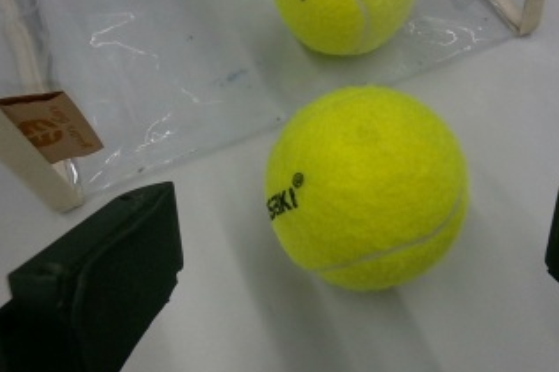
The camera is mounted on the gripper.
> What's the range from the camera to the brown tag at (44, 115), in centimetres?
It's about 11.8 centimetres away.
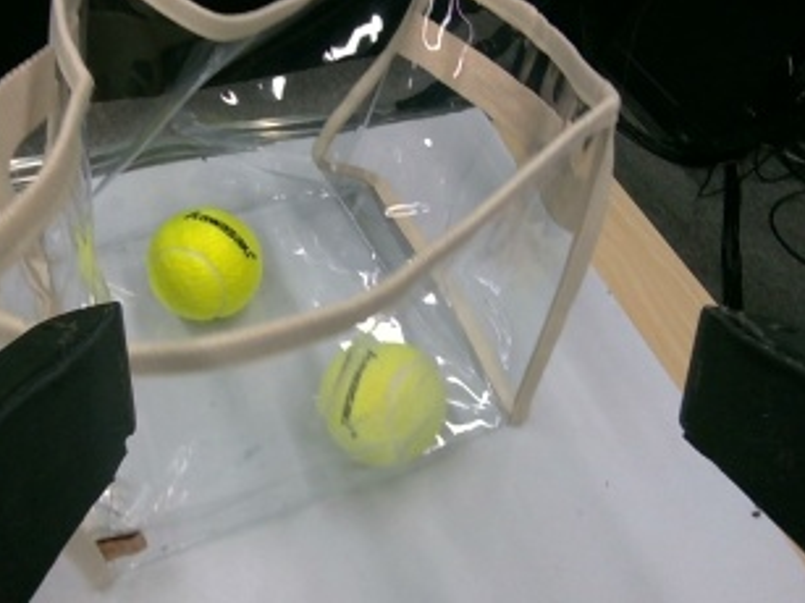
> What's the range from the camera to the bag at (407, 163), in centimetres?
It's about 45.1 centimetres away.
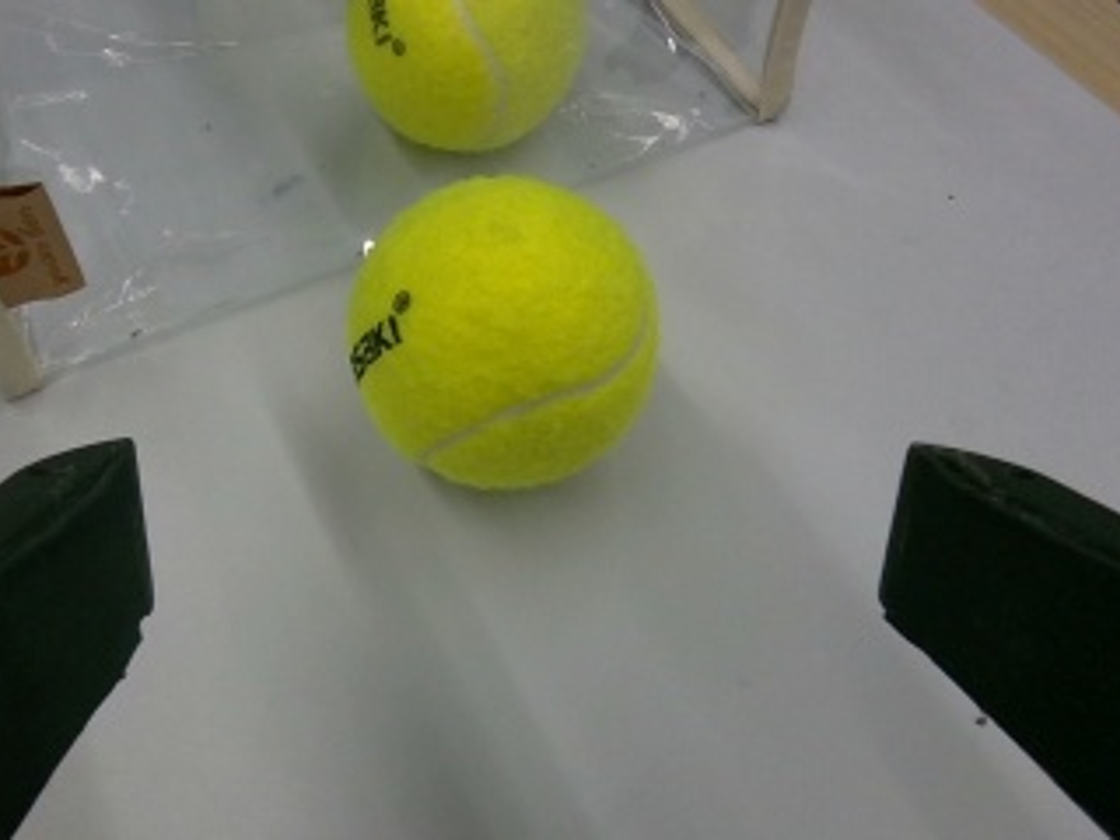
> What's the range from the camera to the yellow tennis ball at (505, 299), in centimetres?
It's about 13.3 centimetres away.
